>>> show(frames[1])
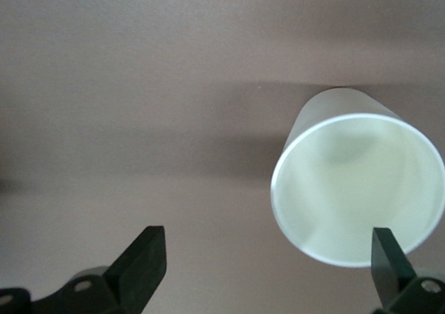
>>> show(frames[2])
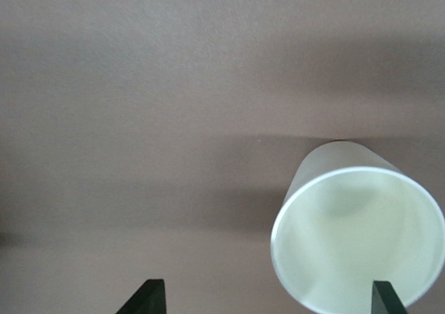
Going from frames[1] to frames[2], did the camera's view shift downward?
no
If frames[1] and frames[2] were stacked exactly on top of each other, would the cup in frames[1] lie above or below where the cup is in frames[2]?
above
